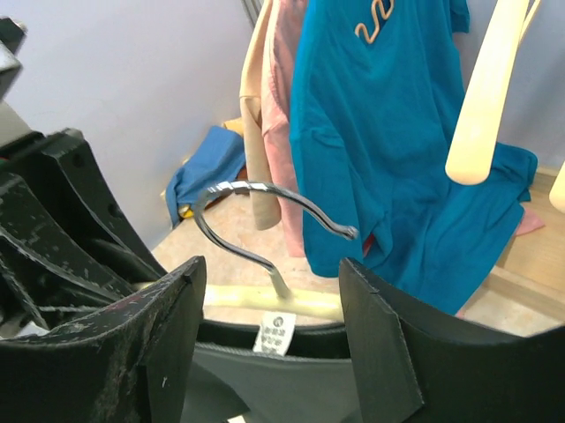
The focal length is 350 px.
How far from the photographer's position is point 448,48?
1.800 feet

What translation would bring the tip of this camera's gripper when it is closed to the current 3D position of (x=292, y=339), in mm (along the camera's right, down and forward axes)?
(10, 53, 52)

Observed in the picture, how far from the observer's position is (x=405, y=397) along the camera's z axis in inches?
2.84

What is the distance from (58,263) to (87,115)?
66.8 cm

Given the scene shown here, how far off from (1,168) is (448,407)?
0.184m

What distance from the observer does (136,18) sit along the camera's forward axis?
0.719 metres

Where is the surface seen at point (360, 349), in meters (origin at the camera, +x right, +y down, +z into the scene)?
(0.025, 0.043, 0.108)

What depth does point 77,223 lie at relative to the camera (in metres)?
0.183

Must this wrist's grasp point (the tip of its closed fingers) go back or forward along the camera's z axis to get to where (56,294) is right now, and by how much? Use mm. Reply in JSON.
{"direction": "forward", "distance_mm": 30}

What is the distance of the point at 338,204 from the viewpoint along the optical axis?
15.73 inches

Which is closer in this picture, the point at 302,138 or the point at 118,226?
the point at 118,226

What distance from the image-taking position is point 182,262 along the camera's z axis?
81.7cm

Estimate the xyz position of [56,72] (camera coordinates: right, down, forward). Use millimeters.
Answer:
(-431, -270, 651)

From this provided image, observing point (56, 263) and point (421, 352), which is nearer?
point (421, 352)

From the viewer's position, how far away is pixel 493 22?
8.21 inches

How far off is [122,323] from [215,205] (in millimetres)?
845

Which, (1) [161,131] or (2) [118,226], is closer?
(2) [118,226]

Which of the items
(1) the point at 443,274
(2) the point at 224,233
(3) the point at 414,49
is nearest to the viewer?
(3) the point at 414,49

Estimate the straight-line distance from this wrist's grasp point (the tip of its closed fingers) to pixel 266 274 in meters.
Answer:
0.575

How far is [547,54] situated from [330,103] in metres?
0.448

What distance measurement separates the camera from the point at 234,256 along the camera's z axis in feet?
2.537

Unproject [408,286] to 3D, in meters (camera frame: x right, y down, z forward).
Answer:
(0.199, 0.114, 0.545)

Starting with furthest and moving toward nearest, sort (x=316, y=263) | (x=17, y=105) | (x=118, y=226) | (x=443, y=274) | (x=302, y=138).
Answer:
(x=17, y=105) > (x=443, y=274) > (x=316, y=263) > (x=302, y=138) > (x=118, y=226)

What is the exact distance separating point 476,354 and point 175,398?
8.7 centimetres

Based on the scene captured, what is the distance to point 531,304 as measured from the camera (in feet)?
1.646

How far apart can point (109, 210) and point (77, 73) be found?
0.636 metres

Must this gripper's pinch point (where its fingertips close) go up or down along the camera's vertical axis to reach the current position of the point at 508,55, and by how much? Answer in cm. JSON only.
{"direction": "up", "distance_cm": 11.5}
